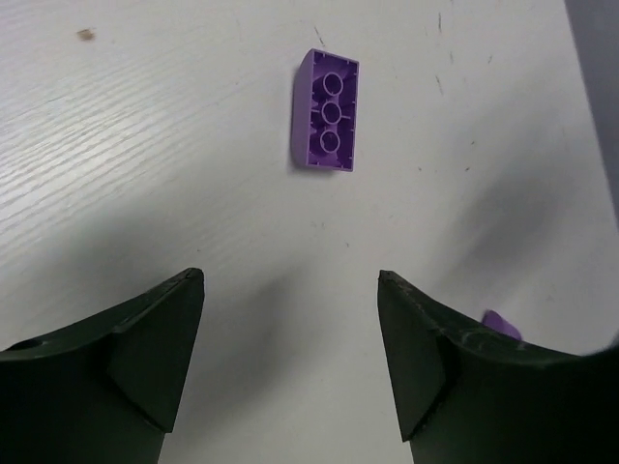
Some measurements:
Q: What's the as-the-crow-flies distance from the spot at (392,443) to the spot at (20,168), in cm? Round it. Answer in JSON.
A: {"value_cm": 29}
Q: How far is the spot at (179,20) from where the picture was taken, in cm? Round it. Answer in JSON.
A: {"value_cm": 19}
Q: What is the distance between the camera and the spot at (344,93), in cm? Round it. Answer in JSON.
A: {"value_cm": 22}
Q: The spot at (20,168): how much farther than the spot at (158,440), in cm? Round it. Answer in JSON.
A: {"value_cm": 6}
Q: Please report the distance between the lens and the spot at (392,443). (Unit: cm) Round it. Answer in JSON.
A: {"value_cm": 28}
